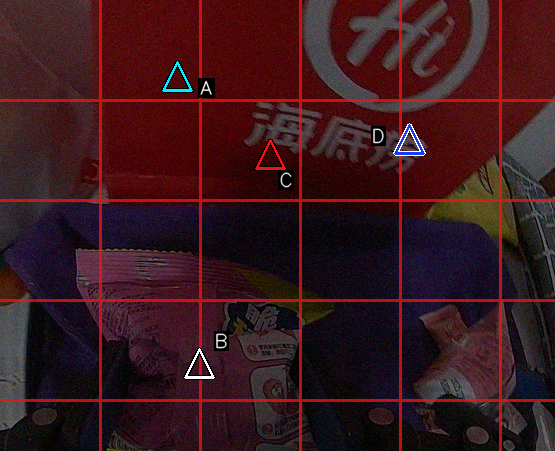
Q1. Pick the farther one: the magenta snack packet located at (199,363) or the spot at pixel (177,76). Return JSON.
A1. {"estimate": "spot at pixel (177,76)"}

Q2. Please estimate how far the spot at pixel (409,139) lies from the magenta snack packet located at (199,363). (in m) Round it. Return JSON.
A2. {"estimate_m": 0.15}

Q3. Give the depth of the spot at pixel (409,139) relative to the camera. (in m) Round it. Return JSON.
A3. {"estimate_m": 0.17}

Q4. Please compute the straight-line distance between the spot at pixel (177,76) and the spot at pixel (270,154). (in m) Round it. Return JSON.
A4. {"estimate_m": 0.06}

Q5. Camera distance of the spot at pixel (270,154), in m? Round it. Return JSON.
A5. {"estimate_m": 0.17}

